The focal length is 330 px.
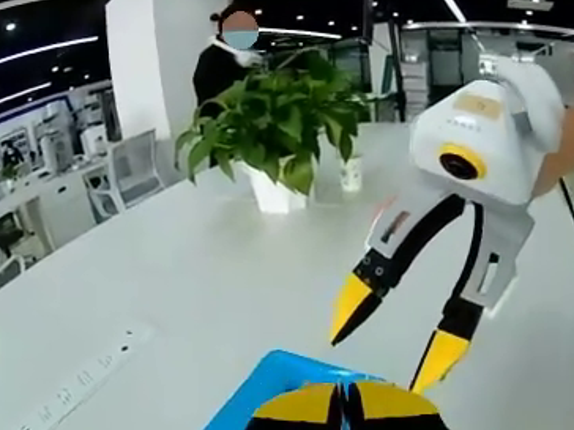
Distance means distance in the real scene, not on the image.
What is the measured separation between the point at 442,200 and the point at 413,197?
1.9cm

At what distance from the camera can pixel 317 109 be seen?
607mm

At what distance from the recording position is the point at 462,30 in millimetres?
4444

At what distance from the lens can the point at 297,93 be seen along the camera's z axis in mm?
575

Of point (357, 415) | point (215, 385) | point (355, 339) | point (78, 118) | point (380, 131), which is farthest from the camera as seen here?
point (78, 118)

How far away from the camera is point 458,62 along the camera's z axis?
4692 mm

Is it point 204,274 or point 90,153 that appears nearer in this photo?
point 204,274

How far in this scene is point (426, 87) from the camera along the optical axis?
195.97 inches

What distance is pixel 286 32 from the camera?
503.2 cm

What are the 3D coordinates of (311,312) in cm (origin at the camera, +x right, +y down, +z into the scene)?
(2.9, 12.4, 41.0)

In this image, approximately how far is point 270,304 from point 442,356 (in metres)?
0.304

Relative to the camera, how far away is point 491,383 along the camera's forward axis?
246 mm

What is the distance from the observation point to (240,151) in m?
0.612

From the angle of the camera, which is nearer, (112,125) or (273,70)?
(273,70)

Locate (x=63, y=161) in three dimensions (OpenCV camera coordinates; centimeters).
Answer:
(-221.8, -54.3, 272.0)

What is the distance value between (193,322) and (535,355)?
426 millimetres

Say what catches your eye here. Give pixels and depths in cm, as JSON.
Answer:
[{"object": "potted plant", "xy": [281, 129], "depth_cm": 60.1}]

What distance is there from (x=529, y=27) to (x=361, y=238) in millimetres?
5976
